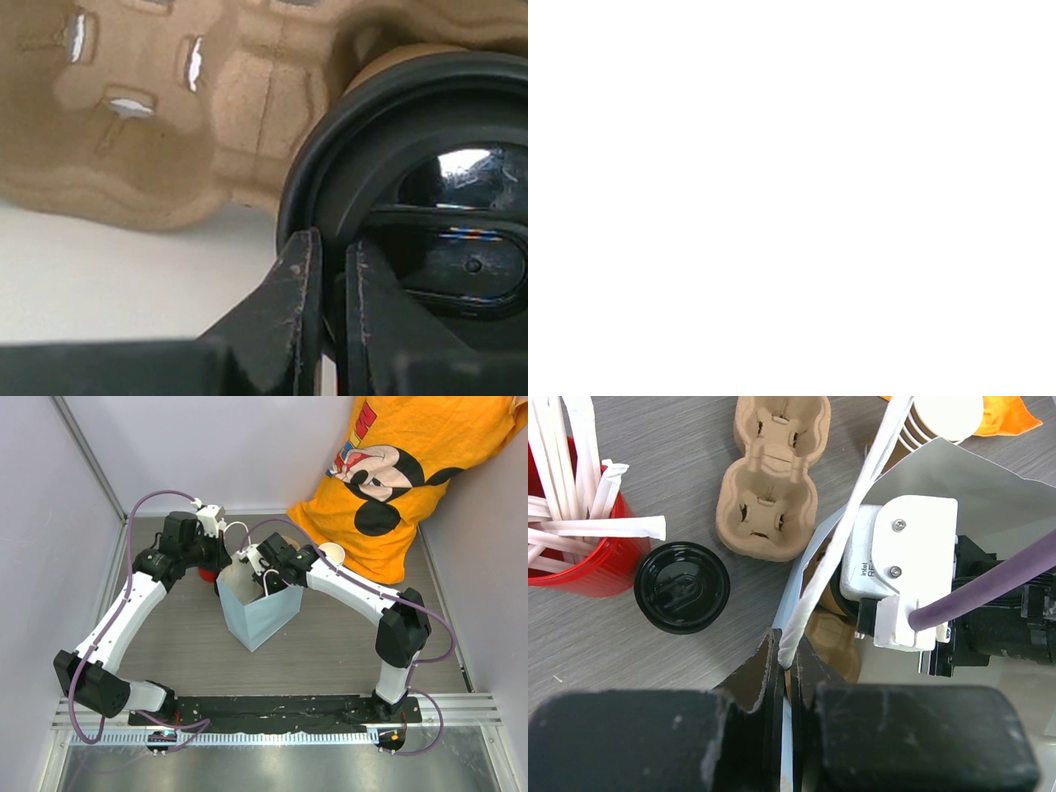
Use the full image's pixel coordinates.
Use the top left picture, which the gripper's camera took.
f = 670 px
(1) Does the brown pulp carrier at x=91, y=83 or point x=522, y=189 sit farther from the camera?
Solution: The brown pulp carrier at x=91, y=83.
(2) Determine whether point x=218, y=35 is positioned farther from the camera than point x=288, y=365. Answer yes or no.
Solution: Yes.
(3) What depth does the camera see point x=504, y=16 at?
Solution: Around 21.2 centimetres.
(4) Estimate the true distance between point x=45, y=175 and point x=522, y=189.
Solution: Around 17.6 centimetres.
(5) In this photo, does point x=45, y=175 lie less than 15 centimetres from the point the shot was taken from? Answer yes or no.
Solution: No.
